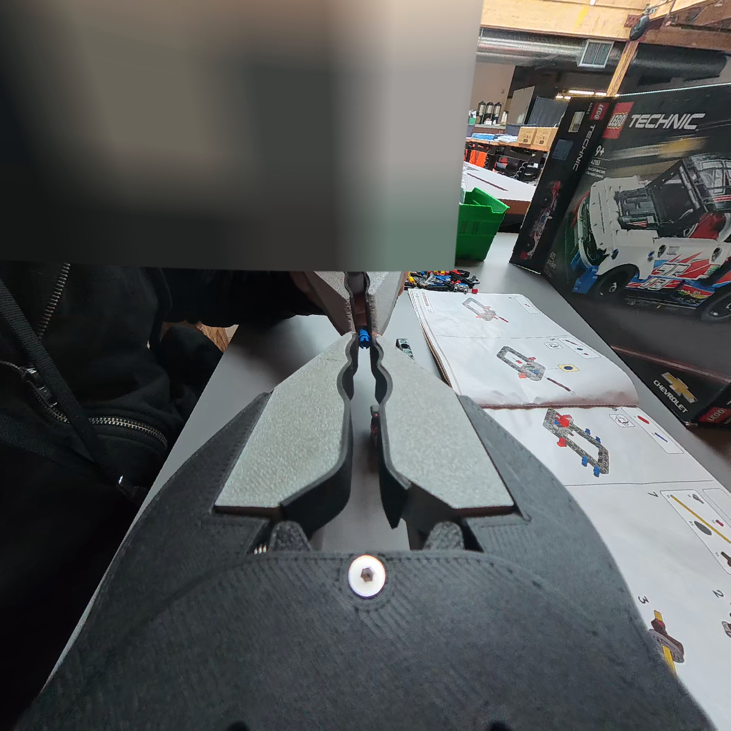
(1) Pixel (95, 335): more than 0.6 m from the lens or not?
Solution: no
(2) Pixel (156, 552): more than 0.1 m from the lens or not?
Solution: no
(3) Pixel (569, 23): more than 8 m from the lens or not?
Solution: no
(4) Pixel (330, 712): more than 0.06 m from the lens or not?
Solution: no
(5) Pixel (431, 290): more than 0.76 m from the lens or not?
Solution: no
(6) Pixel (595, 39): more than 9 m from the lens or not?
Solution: no
